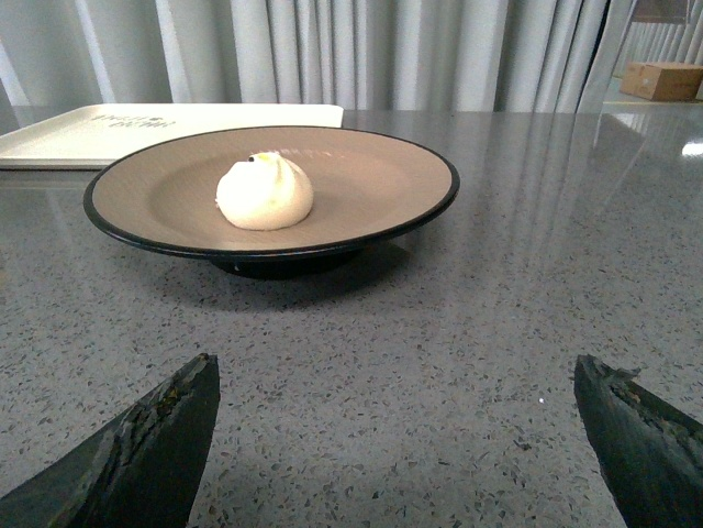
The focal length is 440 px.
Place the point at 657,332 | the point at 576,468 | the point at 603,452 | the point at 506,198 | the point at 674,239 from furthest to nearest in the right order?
1. the point at 506,198
2. the point at 674,239
3. the point at 657,332
4. the point at 576,468
5. the point at 603,452

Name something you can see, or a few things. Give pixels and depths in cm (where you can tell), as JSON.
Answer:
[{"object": "bun", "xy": [263, 193], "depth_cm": 24.5}, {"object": "plate", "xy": [375, 176], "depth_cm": 32.2}, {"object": "cardboard box", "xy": [664, 79]}]

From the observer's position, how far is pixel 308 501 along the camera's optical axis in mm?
141

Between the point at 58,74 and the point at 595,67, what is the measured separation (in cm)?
84.3

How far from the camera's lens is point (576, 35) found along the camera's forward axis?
2.059ft

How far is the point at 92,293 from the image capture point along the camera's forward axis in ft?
0.80

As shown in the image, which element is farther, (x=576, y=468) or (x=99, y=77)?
(x=99, y=77)

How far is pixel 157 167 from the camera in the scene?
29.9 cm

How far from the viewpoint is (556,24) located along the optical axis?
0.62 metres

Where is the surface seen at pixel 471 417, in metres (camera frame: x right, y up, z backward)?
(0.047, -0.057, -0.169)

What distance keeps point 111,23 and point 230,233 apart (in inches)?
23.04

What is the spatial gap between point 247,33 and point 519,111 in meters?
0.43

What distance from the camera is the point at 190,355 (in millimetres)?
199

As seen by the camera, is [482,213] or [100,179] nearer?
[100,179]

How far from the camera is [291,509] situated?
5.45 inches

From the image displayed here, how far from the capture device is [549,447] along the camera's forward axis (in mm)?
158

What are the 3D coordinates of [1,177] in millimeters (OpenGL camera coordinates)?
(-333, 87, -412)

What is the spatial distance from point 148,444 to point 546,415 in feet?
0.49
